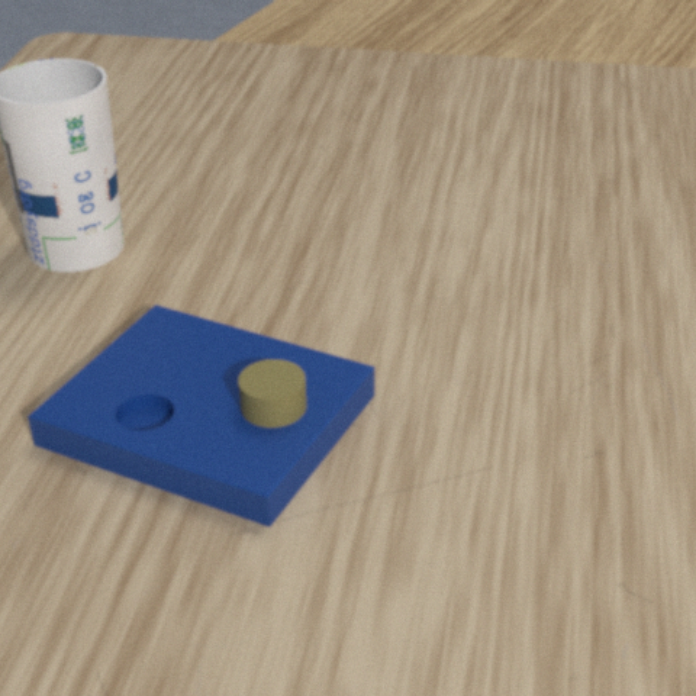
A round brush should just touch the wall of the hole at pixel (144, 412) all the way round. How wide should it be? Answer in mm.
18 millimeters

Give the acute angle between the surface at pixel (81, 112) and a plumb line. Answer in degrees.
1°

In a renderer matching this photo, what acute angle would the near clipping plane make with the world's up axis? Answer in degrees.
35°

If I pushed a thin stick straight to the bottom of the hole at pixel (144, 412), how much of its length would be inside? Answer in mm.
5 millimeters

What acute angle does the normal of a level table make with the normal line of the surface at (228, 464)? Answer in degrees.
0°

